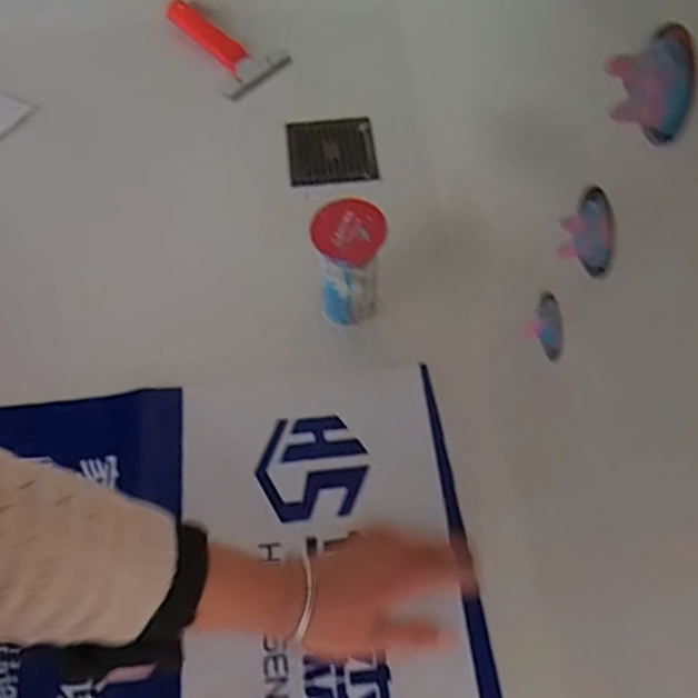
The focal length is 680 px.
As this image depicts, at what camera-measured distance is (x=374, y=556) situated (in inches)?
18.87

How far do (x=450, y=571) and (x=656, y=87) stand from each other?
331 mm

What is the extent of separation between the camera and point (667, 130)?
0.270 metres

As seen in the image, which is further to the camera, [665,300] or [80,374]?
[80,374]

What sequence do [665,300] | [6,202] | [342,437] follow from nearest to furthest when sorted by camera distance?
[665,300] < [342,437] < [6,202]

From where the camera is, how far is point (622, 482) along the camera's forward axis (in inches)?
21.73

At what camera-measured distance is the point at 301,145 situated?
759 millimetres

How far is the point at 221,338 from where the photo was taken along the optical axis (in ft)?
2.727

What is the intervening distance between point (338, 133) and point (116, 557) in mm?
556

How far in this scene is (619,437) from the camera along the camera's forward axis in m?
0.547

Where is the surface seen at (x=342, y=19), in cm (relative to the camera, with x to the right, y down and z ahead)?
(-0.7, -36.4, 74.8)

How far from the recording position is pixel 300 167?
74.7cm

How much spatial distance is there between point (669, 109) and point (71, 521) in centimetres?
32.5

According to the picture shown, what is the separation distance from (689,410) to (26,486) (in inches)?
18.99

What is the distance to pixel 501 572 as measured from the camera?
55.4cm

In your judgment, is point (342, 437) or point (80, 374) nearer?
point (342, 437)

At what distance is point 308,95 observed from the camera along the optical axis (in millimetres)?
817

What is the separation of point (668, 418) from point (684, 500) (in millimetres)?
70

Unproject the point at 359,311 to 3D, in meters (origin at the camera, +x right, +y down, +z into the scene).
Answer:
(0.010, -0.034, 0.618)

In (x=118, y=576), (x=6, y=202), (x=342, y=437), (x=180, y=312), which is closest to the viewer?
(x=118, y=576)

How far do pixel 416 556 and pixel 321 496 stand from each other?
0.380ft

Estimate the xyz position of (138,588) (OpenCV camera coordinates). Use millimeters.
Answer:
(-110, 125, 353)

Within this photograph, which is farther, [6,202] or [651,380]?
[6,202]
